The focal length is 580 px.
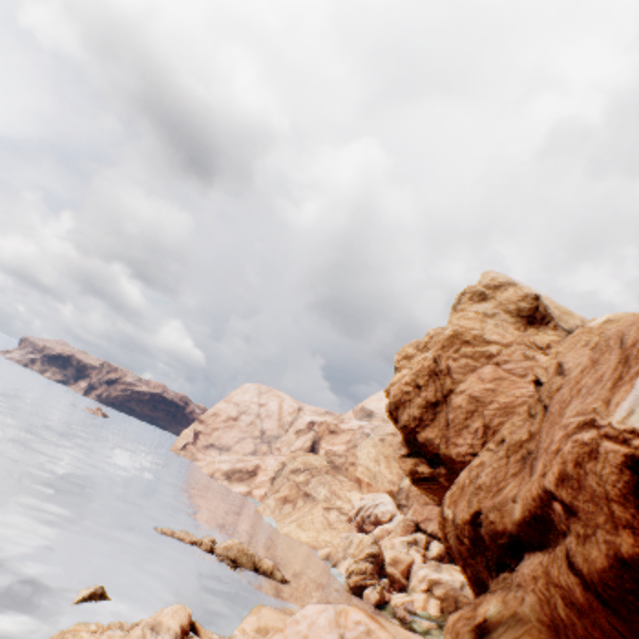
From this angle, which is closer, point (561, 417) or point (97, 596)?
point (561, 417)

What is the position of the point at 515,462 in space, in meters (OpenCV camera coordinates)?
(6.56, 5.09, 20.78)

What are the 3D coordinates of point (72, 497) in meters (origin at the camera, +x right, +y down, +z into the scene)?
(-28.95, 20.89, 62.44)

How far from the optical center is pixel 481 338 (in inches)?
2189

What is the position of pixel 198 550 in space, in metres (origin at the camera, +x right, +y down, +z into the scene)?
(-14.26, 27.49, 64.30)

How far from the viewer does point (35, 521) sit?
4879cm

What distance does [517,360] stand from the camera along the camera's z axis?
175 ft

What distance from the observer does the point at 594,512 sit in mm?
14021

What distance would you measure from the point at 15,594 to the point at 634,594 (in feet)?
116

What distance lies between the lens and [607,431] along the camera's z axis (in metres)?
14.0

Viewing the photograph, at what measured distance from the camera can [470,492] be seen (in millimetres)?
22418

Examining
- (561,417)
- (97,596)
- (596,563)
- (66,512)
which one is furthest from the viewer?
(66,512)

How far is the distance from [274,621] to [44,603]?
698 inches

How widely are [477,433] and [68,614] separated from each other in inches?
1372

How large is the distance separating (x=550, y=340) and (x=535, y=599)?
46.2 m

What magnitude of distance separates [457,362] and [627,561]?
42.2 meters

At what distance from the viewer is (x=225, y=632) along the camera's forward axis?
43273mm

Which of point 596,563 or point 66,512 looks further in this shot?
point 66,512

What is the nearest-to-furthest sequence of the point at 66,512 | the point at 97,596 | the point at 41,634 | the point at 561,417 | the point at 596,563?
the point at 596,563
the point at 561,417
the point at 41,634
the point at 97,596
the point at 66,512

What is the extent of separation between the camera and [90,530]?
53.4 meters

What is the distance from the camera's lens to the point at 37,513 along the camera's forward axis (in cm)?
5111

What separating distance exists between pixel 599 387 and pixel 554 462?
2174 millimetres

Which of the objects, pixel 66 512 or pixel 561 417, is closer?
pixel 561 417
